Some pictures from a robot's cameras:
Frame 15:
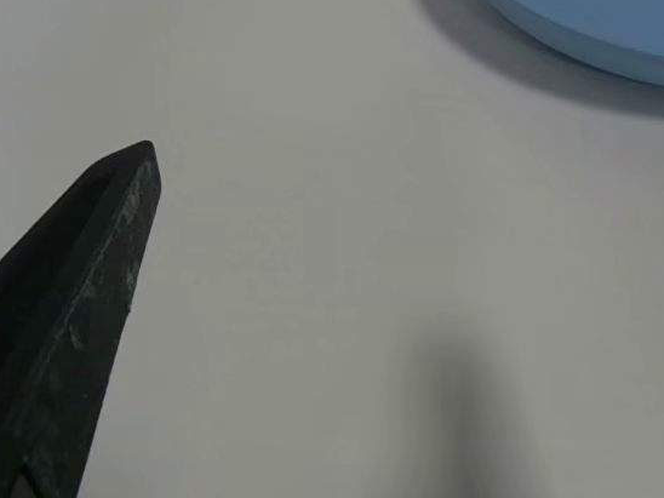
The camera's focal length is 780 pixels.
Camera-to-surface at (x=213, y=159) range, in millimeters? 264 mm.
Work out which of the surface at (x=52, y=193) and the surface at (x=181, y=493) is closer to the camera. The surface at (x=181, y=493).
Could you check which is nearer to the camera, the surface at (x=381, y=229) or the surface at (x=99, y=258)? The surface at (x=99, y=258).
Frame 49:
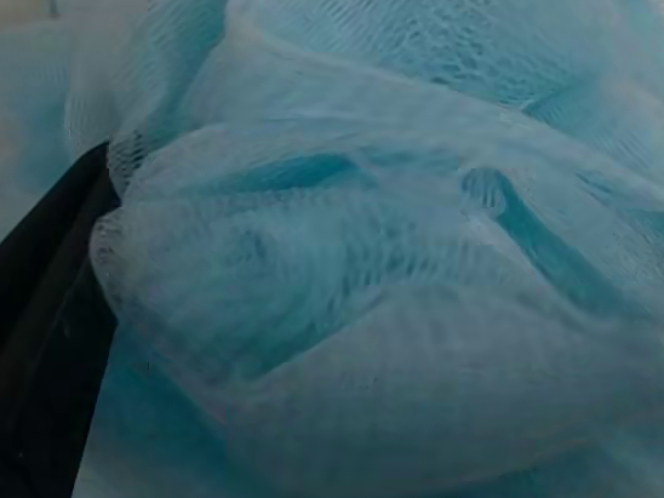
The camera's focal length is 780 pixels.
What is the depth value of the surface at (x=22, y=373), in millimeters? 79 mm.
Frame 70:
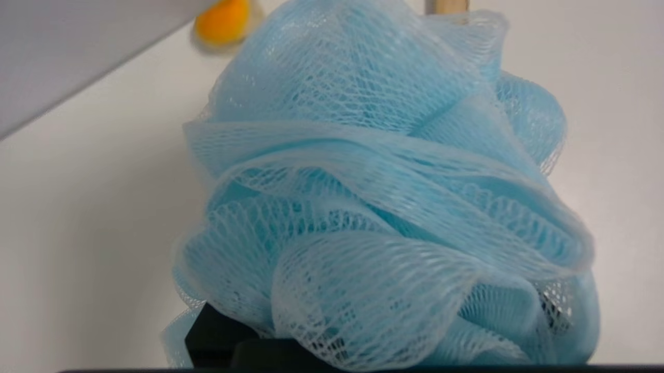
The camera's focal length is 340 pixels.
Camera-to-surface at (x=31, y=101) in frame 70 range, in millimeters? 334 mm.
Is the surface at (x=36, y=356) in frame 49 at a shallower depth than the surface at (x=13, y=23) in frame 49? Yes.
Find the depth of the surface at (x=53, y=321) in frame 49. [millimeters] 85 mm.
